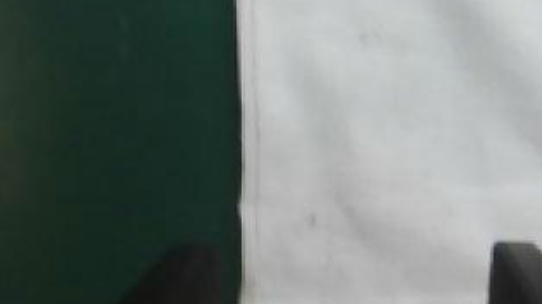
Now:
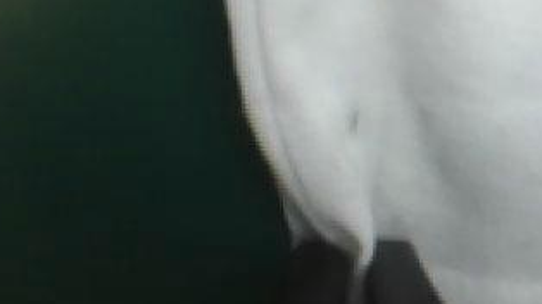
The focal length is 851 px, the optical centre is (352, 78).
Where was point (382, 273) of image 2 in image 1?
on the gripper
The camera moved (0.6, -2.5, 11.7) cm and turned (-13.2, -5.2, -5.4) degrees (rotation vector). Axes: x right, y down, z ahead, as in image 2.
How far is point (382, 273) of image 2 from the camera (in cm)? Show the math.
Same point in image 1: it moves with the camera, so can't triangulate
Estimated depth ≈ 10.4 cm
